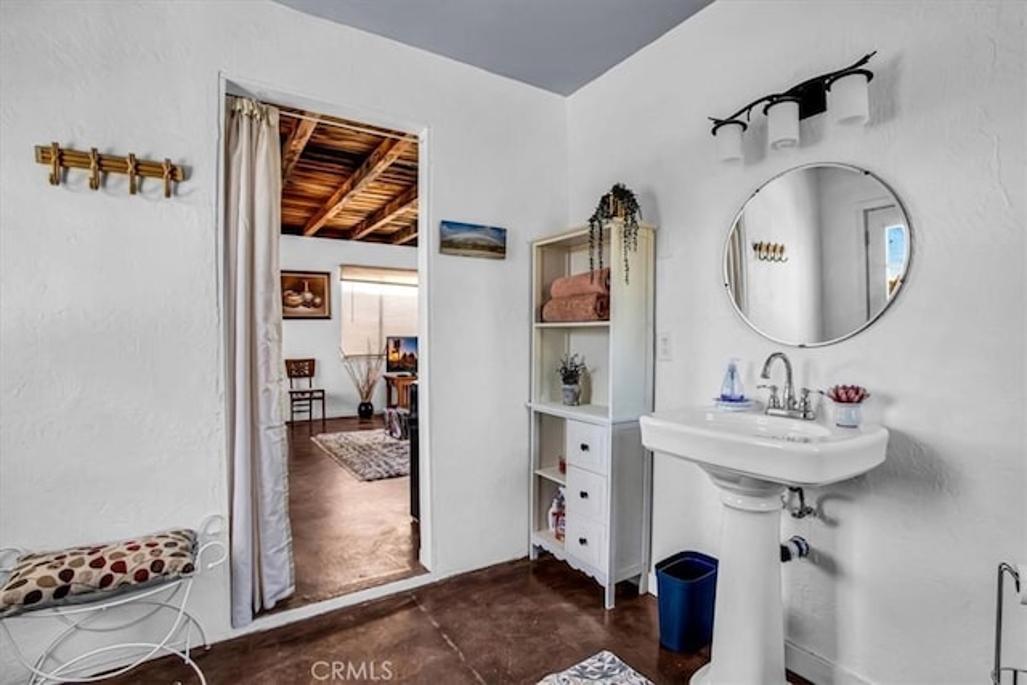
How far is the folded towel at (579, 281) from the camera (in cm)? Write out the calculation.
Opposite edges: (550, 286), (608, 281)
Physical size: about 28.6 cm
Size in pixels = sqrt((608 - 550)^2 + (286 - 281)^2) = 58 px
Focal length: about 500 px
Distance = focal length * physical size / size in pixels = 500 * 28.6 / 58 = 246.6 cm
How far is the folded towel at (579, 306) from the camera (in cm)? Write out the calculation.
Opposite edges: (541, 308), (609, 308)
Physical size: about 33.0 cm
Size in pixels = 609 - 541 = 68 px
Distance = focal length * physical size / size in pixels = 500 * 33.0 / 68 = 242.6 cm
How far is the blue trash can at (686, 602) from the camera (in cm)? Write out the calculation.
Opposite edges: (685, 551), (685, 653)
Physical size: about 40.1 cm
Size in pixels = 653 - 551 = 102 px
Distance = focal length * physical size / size in pixels = 500 * 40.1 / 102 = 196.6 cm
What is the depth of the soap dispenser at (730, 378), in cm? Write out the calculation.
Opposite edges: (731, 359), (735, 402)
Physical size: about 17.0 cm
Size in pixels = sqrt((735 - 731)^2 + (402 - 359)^2) = 43 px
Distance = focal length * physical size / size in pixels = 500 * 17.0 / 43 = 197.7 cm
